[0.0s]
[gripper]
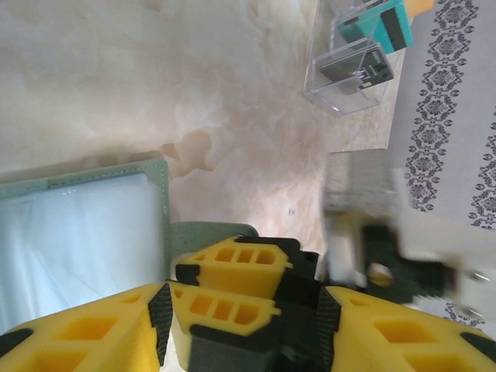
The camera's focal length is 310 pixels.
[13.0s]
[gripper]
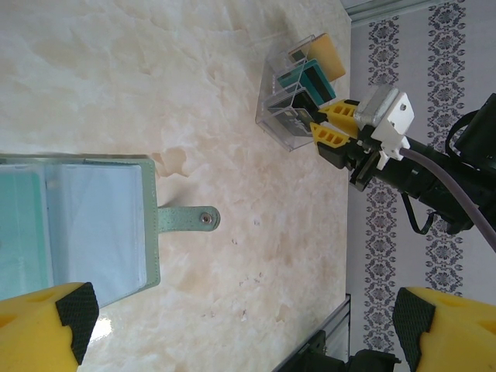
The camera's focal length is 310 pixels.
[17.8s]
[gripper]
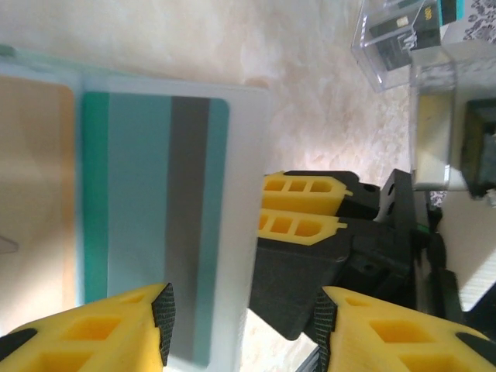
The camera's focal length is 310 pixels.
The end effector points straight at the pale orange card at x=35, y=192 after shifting 6.5 cm left and 3.0 cm up.
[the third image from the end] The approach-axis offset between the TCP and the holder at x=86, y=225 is 3.8 cm.
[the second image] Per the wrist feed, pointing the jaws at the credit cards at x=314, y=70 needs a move up.
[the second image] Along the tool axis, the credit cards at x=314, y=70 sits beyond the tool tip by 34.7 cm.
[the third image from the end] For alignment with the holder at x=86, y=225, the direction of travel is left.
